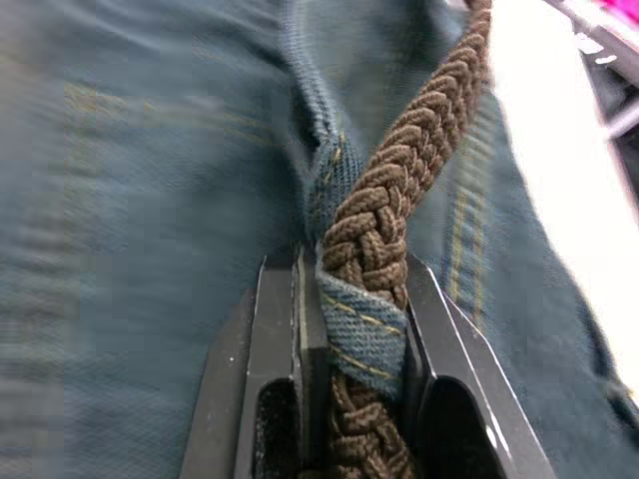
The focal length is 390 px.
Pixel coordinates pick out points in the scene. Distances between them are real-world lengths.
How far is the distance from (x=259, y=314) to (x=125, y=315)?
0.127 ft

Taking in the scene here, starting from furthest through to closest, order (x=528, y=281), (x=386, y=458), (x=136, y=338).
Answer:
1. (x=528, y=281)
2. (x=136, y=338)
3. (x=386, y=458)

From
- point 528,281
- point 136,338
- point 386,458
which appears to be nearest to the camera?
point 386,458

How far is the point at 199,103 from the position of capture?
11.8 centimetres

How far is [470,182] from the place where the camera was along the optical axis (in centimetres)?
13.2

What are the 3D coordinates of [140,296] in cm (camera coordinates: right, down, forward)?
(-3.9, 1.3, 8.6)

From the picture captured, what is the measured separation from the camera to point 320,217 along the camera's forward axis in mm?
80

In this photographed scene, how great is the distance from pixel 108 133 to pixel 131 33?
0.040 meters

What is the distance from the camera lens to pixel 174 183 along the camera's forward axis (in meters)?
0.102

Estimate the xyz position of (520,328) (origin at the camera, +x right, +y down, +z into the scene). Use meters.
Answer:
(0.055, 0.025, 0.105)

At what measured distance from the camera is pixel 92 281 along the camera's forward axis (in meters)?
0.085

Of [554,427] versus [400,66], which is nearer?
[554,427]

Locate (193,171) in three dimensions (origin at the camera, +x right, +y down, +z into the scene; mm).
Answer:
(-33, -18, 104)

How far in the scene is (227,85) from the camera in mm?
125

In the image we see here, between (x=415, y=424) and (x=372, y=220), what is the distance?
0.107 feet

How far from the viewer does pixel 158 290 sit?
0.288ft

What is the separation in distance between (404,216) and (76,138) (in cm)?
8.7

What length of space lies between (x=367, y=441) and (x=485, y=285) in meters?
0.066

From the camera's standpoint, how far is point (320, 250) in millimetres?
70

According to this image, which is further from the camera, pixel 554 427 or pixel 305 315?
pixel 554 427

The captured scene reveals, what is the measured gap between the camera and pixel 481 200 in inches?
5.07

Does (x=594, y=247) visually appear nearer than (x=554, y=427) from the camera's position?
No
